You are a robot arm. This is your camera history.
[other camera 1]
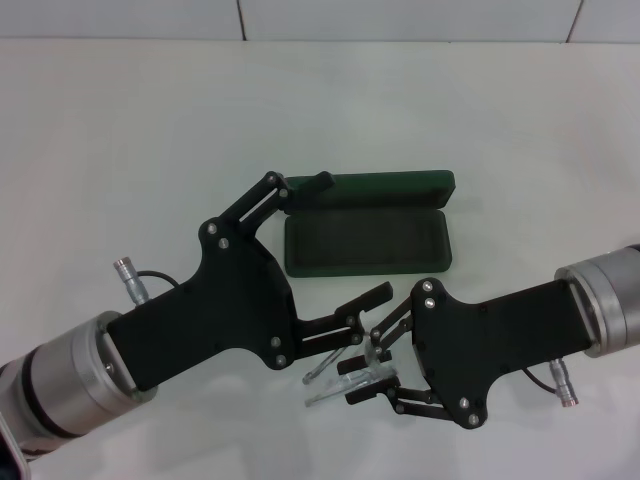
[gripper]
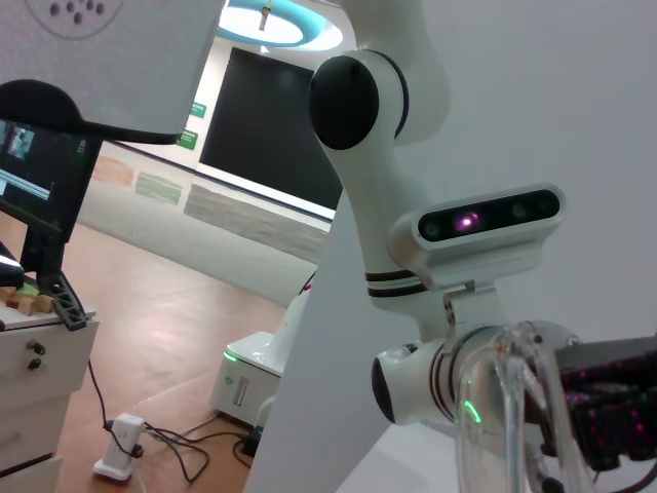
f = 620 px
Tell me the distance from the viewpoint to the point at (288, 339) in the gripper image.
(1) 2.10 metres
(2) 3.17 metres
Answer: 1
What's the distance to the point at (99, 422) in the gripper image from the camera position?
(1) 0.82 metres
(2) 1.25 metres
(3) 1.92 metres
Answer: 3
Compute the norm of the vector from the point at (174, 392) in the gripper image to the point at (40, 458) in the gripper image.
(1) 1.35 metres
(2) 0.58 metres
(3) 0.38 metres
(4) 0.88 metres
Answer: 4
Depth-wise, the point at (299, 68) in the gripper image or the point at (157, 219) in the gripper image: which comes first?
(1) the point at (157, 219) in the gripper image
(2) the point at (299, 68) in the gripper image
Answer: 1
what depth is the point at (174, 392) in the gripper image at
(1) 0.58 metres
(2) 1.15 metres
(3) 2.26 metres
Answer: 3
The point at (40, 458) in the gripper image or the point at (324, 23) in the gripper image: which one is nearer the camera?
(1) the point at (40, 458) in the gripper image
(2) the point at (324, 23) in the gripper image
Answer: 1
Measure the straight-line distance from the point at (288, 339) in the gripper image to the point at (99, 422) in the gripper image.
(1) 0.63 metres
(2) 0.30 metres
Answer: 1
